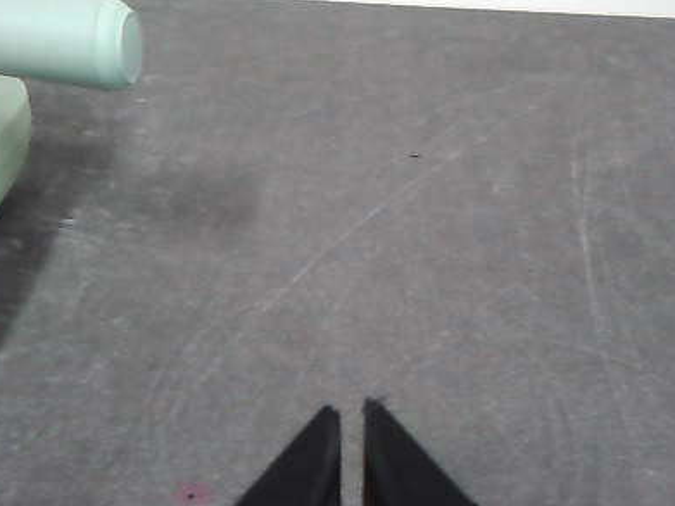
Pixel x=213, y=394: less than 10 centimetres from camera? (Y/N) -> N.
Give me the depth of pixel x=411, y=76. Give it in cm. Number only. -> 55.1
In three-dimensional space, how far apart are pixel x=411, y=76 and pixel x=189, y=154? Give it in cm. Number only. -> 19.3
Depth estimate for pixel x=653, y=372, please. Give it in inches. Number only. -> 12.2
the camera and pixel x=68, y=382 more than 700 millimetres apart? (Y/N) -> N.
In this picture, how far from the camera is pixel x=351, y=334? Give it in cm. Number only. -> 31.8
